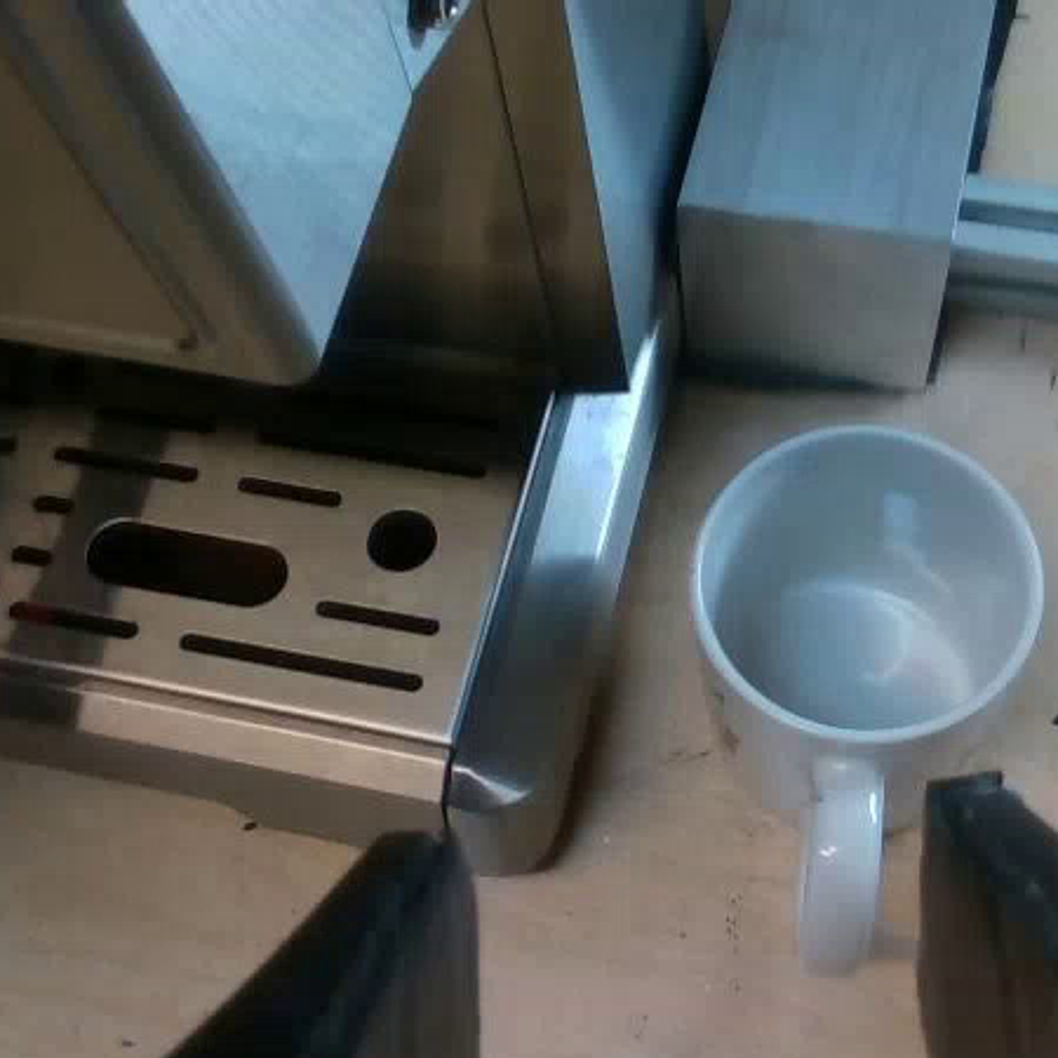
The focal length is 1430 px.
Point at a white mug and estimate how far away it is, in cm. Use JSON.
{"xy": [868, 570], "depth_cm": 41.4}
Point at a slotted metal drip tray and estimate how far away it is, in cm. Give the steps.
Location: (224, 574)
Opposite edges: (168, 747), (208, 387)
Apparent size = sqrt((208 - 168)^2 + (747 - 387)^2) = 362 px
Actual size ≈ 10.5 cm
Depth = focal length * actual size / apparent size = 1430 * 10.5 / 362 = 41.5 cm
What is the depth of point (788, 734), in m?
0.327
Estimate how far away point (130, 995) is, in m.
0.403
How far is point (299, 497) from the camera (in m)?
0.399
